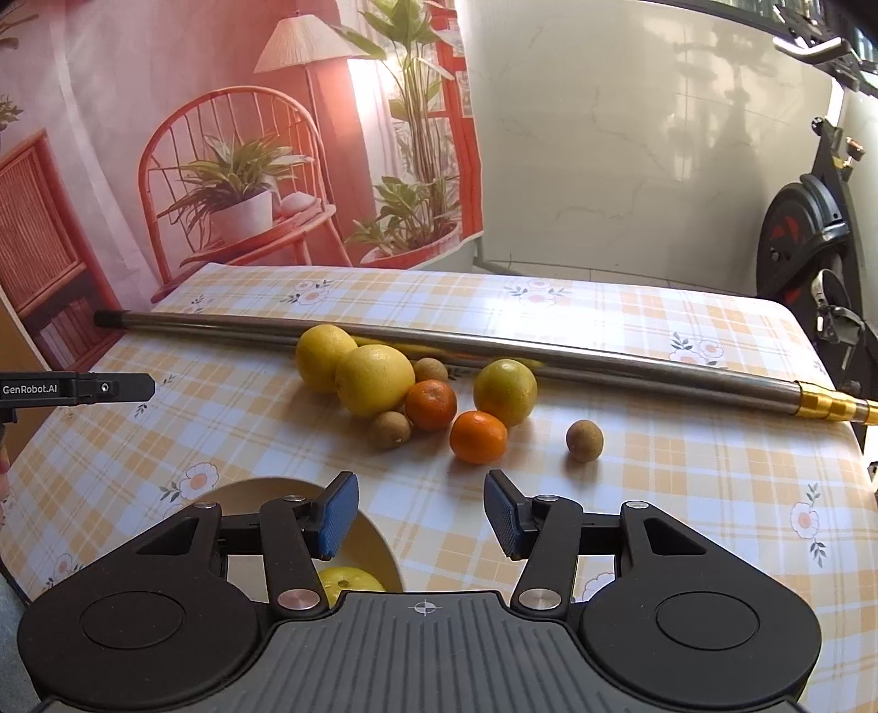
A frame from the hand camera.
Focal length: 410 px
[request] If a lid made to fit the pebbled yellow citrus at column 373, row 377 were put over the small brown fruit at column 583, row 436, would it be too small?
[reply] no
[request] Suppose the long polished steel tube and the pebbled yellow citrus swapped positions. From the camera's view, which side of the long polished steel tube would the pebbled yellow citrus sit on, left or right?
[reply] right
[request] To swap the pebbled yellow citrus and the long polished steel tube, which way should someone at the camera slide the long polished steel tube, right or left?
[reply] left
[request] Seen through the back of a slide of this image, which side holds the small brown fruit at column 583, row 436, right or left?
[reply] left
